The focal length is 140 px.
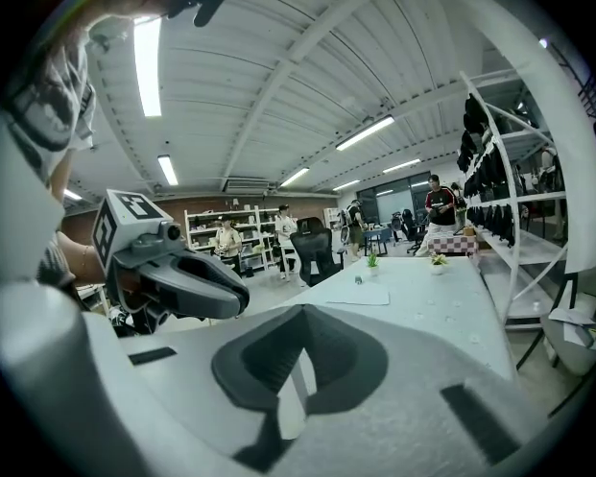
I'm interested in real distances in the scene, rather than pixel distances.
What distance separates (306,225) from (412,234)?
3151 millimetres

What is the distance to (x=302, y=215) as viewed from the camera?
5.48m

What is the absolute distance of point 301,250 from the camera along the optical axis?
175.3 centimetres

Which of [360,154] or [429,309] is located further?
[360,154]

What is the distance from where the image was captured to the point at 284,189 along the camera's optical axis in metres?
4.98

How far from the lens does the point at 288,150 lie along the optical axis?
3.04 m

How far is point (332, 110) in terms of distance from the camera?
6.155ft

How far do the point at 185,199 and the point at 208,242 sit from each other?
163.5 cm

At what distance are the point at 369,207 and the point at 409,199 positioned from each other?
146.5 centimetres

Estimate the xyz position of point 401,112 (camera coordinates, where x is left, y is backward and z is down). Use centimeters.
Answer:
(-172.9, -159.0, -210.8)

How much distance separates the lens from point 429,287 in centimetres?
38.0

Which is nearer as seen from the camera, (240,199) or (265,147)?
(265,147)

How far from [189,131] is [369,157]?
14.731 ft

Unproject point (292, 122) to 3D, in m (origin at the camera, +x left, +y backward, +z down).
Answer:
(0.116, -2.102, -2.030)

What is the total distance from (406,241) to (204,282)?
5813 millimetres

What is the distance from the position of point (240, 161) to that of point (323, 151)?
2.06m

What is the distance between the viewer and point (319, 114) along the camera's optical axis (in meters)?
1.96

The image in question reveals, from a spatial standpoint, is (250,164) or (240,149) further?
(250,164)

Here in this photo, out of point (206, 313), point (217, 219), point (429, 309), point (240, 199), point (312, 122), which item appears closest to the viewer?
point (206, 313)

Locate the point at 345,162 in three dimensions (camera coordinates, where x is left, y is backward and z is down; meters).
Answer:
(-1.445, -4.000, -2.345)

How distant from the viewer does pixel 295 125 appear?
220.4 cm

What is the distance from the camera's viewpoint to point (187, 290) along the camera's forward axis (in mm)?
100

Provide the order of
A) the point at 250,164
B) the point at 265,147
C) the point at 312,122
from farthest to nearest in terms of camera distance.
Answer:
the point at 250,164 → the point at 265,147 → the point at 312,122
